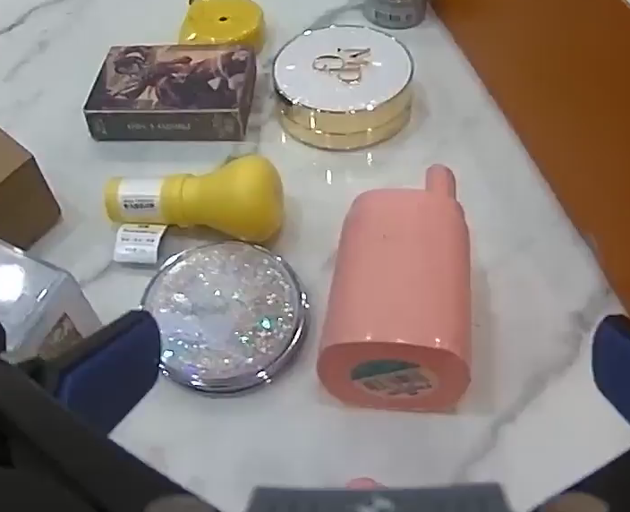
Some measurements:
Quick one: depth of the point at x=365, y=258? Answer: 24.4 centimeters
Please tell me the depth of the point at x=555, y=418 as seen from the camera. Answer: 25.3 centimeters
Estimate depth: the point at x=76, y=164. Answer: 35.2 centimeters
